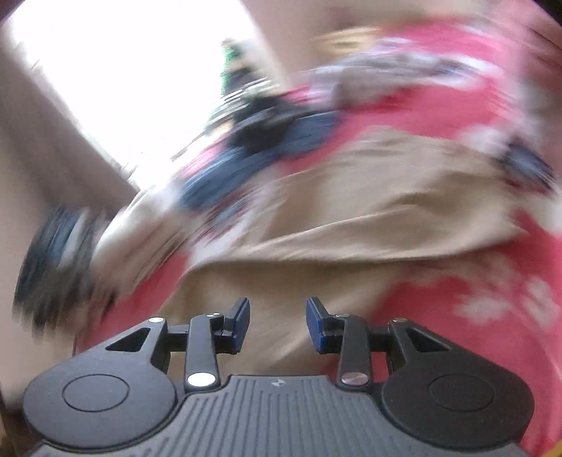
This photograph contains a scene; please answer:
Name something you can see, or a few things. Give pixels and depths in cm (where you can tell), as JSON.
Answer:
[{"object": "bright window glare", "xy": [123, 70]}, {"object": "pink bedcover", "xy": [439, 113], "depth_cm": 31.8}]

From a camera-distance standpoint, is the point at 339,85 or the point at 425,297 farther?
the point at 339,85

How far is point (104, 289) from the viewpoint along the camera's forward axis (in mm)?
469

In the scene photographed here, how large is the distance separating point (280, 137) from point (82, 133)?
4.948 feet

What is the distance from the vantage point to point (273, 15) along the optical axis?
1.186 meters

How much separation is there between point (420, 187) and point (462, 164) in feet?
0.216

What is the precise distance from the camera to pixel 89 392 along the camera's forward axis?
4.3 cm

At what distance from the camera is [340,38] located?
1.126 m

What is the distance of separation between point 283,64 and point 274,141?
1342 millimetres

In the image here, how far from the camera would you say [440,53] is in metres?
0.457

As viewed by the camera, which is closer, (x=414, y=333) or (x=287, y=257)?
(x=414, y=333)

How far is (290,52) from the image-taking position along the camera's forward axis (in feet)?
4.450

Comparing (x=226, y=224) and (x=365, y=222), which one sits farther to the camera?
(x=226, y=224)

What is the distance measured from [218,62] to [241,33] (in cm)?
35.9

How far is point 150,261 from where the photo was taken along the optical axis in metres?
0.455

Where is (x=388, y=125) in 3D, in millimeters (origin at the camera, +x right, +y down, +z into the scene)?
(172, -183, 361)

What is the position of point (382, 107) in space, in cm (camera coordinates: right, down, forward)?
(18.9, -24.7, 41.4)

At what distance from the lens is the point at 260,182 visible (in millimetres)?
451
